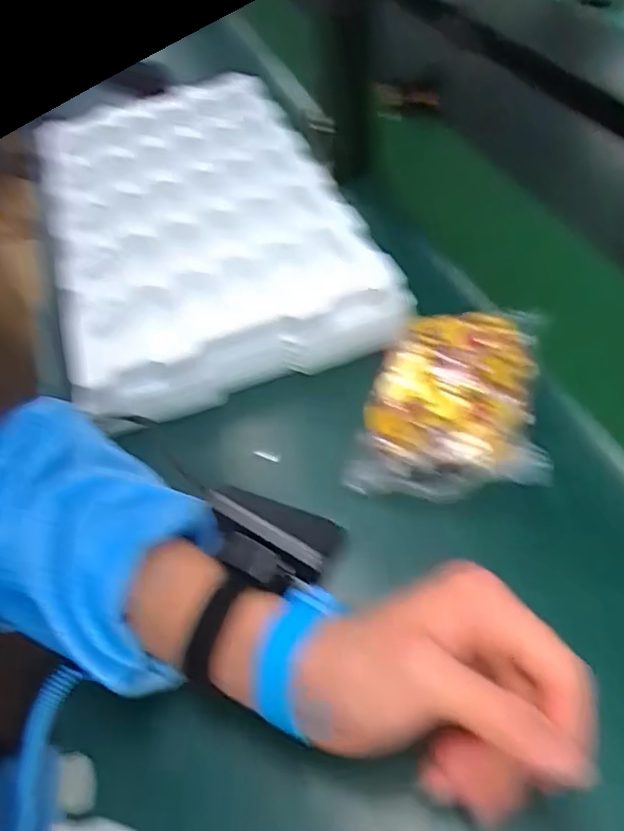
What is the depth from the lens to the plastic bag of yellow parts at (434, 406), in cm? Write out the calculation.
Edges: (344, 469), (552, 469)
Physical size parallel to the image plane ≈ 14.0 cm
Apparent size = 552 - 344 = 208 px
Focal length ≈ 610 px
Distance from the camera = focal length · physical size / apparent size = 610 · 14.0 / 208 = 41.1 cm
